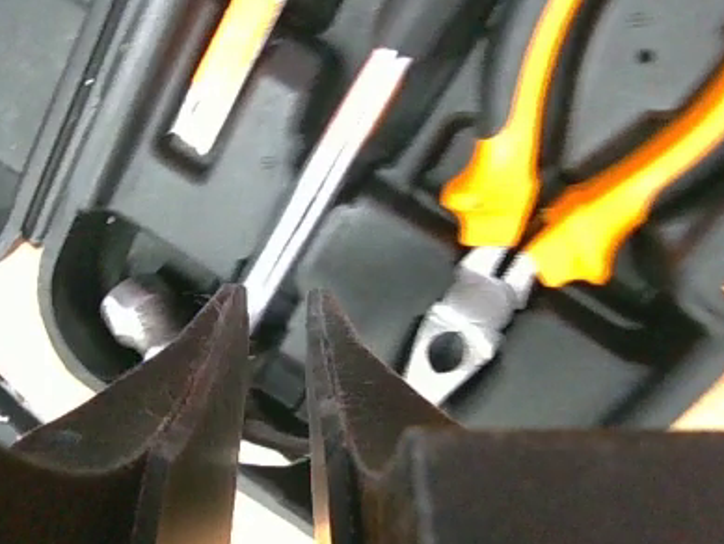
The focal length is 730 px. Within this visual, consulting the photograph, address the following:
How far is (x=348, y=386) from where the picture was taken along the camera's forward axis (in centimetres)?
9.5

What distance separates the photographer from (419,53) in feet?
0.519

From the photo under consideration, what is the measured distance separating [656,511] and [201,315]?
0.331 feet

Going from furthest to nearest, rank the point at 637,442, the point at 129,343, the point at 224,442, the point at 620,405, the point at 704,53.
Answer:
1. the point at 129,343
2. the point at 620,405
3. the point at 704,53
4. the point at 224,442
5. the point at 637,442

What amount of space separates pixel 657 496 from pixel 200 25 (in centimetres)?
15.3

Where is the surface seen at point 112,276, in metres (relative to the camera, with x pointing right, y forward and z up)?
(-0.072, 0.204, -0.001)

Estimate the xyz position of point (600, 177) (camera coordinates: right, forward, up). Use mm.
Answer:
(52, 161, 21)

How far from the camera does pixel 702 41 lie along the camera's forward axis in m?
0.148

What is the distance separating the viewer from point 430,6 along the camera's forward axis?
6.01 inches

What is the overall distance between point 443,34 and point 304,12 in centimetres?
3.9

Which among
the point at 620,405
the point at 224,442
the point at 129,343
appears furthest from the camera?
the point at 129,343

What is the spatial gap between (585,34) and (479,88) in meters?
0.026

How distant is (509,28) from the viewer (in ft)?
0.495

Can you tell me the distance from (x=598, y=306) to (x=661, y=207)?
0.030 meters

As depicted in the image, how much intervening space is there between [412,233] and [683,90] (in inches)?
2.55

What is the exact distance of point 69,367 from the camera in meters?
0.193

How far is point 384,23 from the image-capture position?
157mm

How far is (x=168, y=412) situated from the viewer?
8.5cm

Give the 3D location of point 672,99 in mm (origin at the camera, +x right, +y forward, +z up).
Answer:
(65, 153, 36)

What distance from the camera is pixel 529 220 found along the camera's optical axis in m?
0.168

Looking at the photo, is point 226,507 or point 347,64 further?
point 347,64

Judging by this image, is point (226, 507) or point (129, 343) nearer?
point (226, 507)

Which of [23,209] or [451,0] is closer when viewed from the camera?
[451,0]
